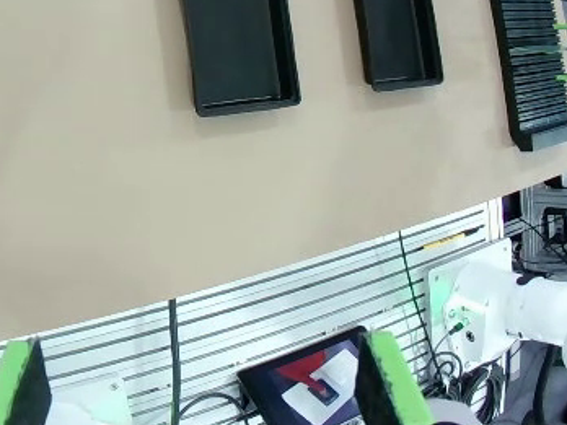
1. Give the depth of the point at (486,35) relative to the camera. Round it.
0.92 m
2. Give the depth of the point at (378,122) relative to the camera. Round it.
0.81 m
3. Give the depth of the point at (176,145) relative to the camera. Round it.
0.66 m
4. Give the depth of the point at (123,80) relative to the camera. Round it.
0.62 m
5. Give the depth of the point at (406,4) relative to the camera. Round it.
0.82 m
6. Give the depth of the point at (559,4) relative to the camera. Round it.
1.03 m
